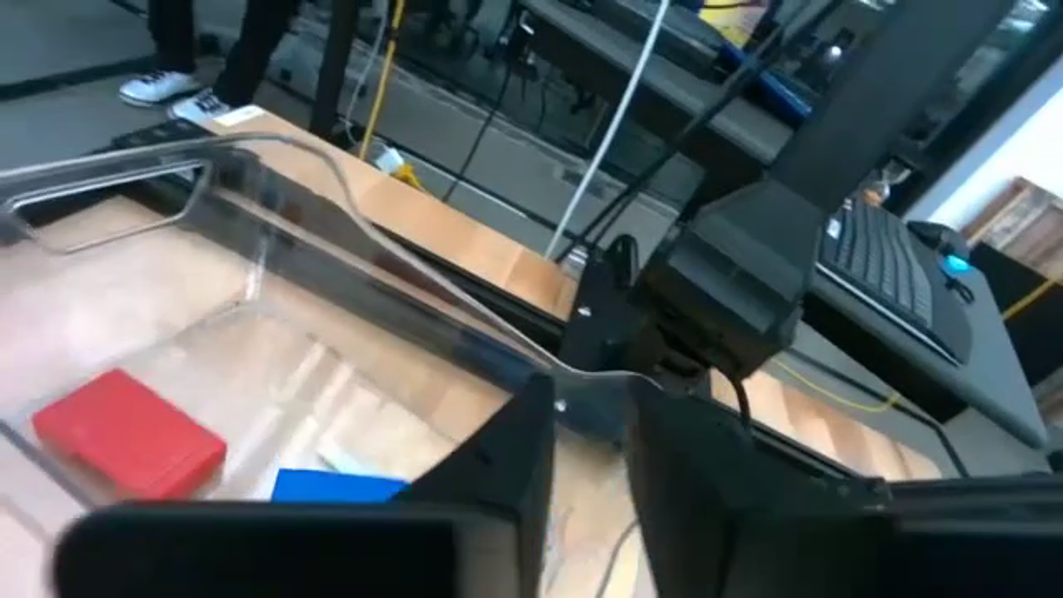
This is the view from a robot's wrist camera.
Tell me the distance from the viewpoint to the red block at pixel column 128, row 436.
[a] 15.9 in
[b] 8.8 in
[b]
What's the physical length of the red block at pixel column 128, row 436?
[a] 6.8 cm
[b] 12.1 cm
[a]
